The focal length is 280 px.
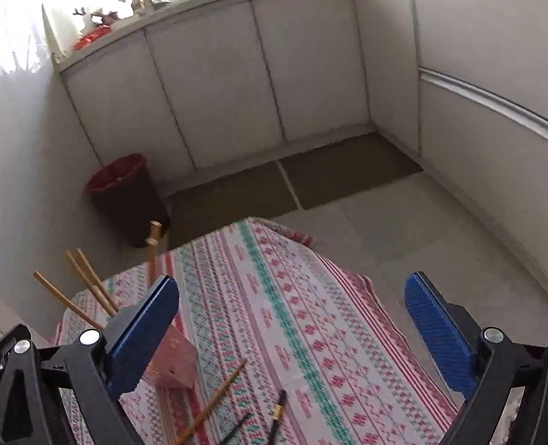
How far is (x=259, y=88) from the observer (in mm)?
1003

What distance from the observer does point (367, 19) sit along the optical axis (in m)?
0.804

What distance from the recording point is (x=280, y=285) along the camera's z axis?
17.14 inches

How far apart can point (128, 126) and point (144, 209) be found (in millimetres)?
352

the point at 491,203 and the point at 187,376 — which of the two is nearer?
the point at 187,376

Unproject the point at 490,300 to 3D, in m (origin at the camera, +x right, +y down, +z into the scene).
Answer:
(0.520, 0.206, 0.522)

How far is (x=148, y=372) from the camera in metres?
0.286

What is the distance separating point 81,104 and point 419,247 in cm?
131.7

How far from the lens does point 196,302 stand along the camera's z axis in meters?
0.438

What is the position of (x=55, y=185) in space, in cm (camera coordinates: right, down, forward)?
(-72.6, -10.1, 72.1)

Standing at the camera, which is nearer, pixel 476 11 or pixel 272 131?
pixel 476 11

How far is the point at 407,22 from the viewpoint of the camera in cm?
60.8

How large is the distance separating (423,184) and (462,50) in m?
0.518

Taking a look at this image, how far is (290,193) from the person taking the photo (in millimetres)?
1056

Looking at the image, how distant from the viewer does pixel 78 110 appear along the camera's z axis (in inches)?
34.83

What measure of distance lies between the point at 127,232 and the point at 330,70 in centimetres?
102.6

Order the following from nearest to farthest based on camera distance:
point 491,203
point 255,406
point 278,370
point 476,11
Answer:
point 255,406 → point 278,370 → point 476,11 → point 491,203

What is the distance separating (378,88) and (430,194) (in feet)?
1.561

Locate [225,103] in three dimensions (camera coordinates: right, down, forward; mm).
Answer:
(-194, -459, 1016)

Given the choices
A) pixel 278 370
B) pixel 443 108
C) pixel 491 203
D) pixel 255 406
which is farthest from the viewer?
pixel 443 108

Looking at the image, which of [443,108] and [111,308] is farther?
[443,108]

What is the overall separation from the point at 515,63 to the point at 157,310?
0.664m

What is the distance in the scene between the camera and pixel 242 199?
109.2cm
